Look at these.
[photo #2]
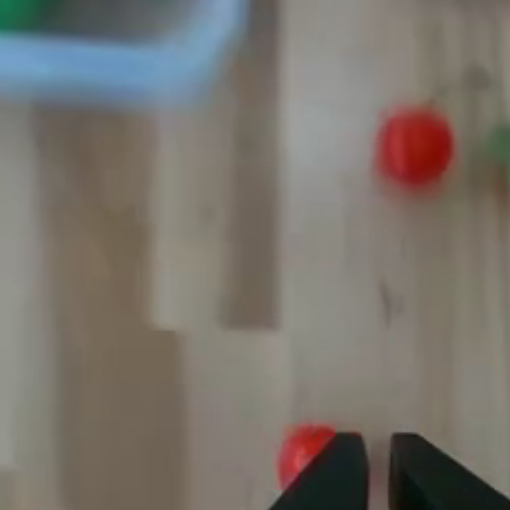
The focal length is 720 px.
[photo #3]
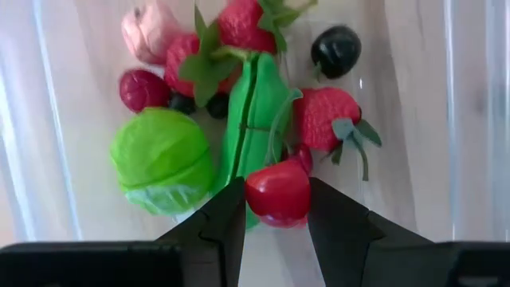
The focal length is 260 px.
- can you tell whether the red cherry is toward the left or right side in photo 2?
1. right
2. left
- 1.
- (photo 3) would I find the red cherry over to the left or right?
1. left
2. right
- 1.
